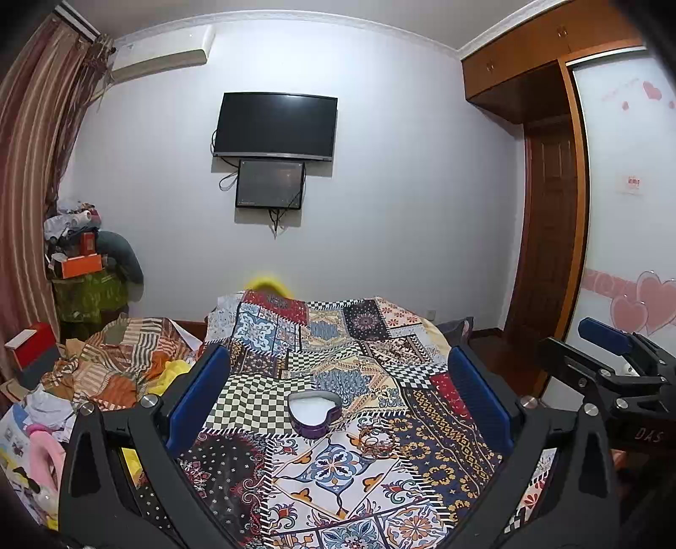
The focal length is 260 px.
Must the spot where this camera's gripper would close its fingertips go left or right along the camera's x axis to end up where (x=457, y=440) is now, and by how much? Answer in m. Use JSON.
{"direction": "right", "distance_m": 0.183}

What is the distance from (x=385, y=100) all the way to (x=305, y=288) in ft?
4.630

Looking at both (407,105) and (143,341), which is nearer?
(143,341)

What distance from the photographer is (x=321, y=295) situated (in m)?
1.710

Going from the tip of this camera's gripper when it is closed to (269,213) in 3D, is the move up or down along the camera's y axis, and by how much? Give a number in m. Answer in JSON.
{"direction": "up", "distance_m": 0.395}

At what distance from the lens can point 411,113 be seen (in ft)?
5.093

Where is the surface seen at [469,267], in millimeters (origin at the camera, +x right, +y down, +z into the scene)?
(1051, -35, 1908)

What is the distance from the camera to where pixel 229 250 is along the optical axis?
152.3cm

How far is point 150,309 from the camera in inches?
57.91

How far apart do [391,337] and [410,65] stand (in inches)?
75.66

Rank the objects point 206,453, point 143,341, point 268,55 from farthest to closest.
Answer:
point 268,55
point 143,341
point 206,453

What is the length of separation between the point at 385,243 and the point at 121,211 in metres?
1.871

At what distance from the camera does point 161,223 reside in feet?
4.525

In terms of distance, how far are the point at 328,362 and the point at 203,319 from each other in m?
1.308

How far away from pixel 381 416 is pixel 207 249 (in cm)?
147.2

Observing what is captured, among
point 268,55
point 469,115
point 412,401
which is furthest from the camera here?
point 469,115

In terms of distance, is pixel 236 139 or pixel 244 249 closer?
pixel 236 139

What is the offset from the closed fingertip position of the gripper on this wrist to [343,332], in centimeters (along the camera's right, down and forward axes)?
(1.7, 18.1, 77.3)

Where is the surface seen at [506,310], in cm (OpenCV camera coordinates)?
(156.0, 36.1, 204.4)

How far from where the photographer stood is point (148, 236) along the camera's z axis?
137.1 centimetres

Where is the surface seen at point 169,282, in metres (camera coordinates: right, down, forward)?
(-1.133, 0.070, 1.469)

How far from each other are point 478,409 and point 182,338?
1.136 meters

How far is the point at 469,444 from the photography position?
294mm

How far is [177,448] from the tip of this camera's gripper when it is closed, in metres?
0.093

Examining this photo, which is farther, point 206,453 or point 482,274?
point 482,274

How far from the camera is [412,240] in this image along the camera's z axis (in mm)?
1753

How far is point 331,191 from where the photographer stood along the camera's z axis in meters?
1.574
